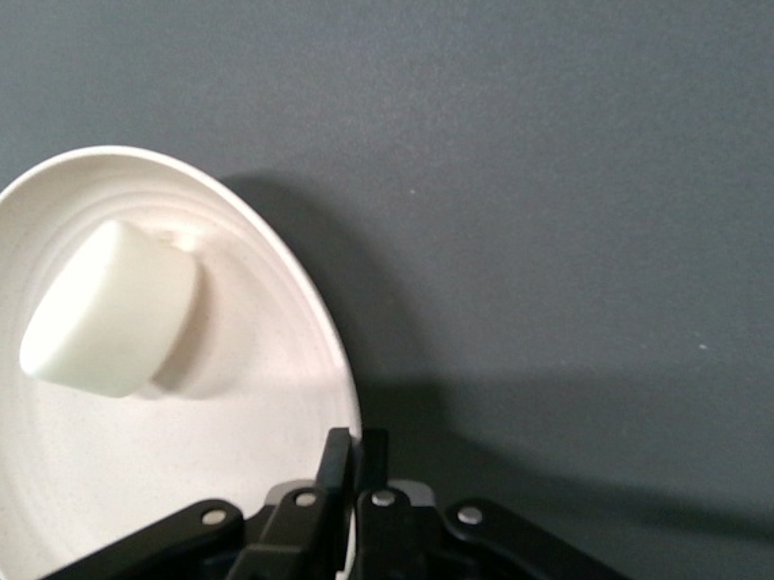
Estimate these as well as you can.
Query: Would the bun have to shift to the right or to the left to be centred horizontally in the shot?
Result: Right
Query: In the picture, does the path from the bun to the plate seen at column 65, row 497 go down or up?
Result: Down
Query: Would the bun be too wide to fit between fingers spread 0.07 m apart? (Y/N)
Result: N
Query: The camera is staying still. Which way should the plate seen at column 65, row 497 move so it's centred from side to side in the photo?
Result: Right
